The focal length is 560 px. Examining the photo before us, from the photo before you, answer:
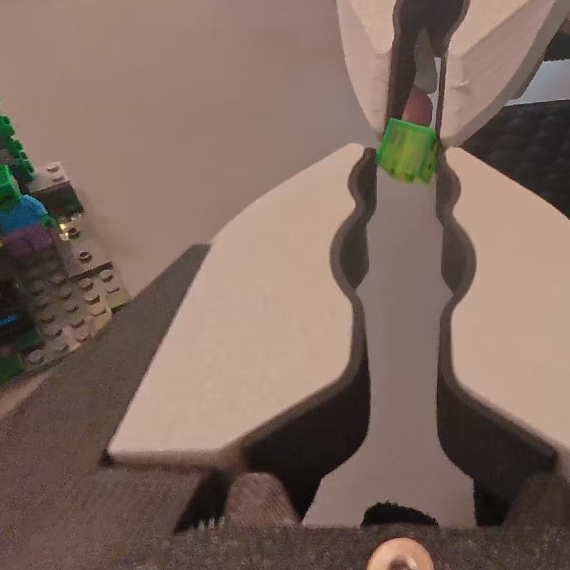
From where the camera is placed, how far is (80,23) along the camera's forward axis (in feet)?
1.341

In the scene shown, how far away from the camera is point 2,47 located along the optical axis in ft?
1.275

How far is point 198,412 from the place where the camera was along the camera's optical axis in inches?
2.92

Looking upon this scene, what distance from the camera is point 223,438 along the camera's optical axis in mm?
71

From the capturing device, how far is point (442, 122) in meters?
0.125

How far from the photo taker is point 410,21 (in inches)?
5.37

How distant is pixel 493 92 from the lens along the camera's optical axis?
0.122 meters

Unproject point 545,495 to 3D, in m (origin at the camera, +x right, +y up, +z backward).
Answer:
(0.028, -0.022, -0.058)

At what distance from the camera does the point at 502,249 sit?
3.46 inches

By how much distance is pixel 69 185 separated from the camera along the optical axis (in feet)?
0.931
